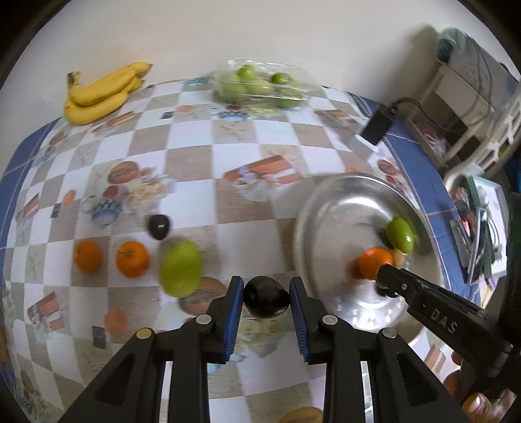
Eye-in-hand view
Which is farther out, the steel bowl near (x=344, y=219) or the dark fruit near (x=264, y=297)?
the steel bowl
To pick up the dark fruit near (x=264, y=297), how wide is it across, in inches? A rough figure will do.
1 inch
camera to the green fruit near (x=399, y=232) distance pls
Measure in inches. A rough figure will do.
9 inches
